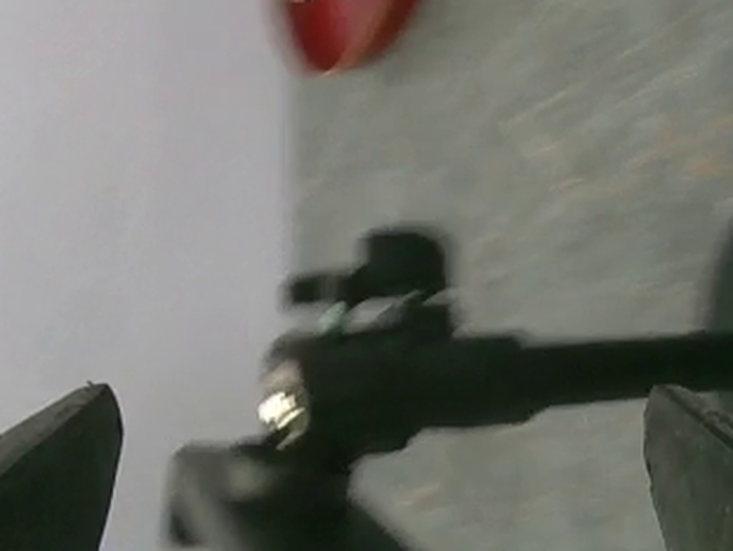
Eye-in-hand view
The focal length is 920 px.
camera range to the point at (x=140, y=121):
786 millimetres
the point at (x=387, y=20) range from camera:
531 millimetres
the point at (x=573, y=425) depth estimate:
390 millimetres
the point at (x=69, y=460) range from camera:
126 millimetres
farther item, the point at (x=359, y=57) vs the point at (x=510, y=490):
the point at (x=359, y=57)
